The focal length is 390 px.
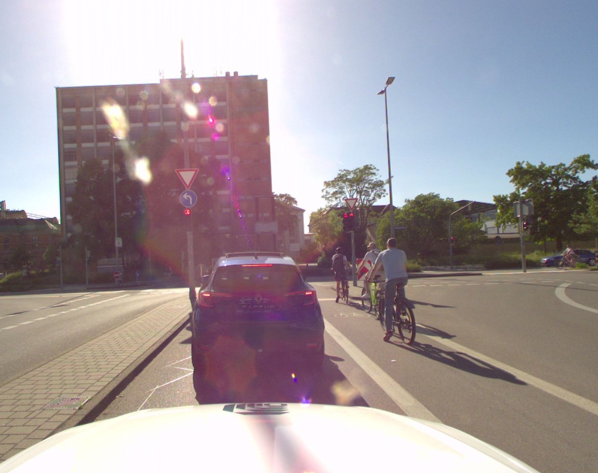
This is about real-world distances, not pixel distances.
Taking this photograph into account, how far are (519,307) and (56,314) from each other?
13.4 m

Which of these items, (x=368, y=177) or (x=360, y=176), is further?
(x=368, y=177)

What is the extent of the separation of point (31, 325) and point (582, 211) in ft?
166

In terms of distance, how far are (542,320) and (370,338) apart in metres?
4.42

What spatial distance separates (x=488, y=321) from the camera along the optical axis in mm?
9245

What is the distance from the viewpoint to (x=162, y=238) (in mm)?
49557

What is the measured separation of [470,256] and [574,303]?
3815 centimetres

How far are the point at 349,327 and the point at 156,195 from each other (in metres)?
45.8

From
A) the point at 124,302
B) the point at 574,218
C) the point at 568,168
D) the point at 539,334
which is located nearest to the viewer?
the point at 539,334

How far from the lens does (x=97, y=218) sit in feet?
154

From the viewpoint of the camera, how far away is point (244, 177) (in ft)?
262

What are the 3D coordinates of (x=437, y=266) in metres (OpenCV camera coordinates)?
(14.32, 3.23, 43.96)

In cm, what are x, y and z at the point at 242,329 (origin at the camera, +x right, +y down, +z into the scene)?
(-76, 119, 498)

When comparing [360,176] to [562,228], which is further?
[360,176]

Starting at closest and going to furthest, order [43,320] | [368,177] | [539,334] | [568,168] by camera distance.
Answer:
1. [539,334]
2. [43,320]
3. [568,168]
4. [368,177]

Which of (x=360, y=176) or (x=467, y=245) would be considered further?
(x=360, y=176)

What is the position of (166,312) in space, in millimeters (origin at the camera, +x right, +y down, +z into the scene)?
(-3531, 1970, 9851)

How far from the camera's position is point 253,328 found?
4.83 meters

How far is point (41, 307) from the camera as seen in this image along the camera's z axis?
13.9 meters

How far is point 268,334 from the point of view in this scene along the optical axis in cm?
492

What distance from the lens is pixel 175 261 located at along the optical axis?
2467 inches

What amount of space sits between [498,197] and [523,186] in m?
2.92

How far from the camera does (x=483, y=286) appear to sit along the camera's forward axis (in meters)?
16.3
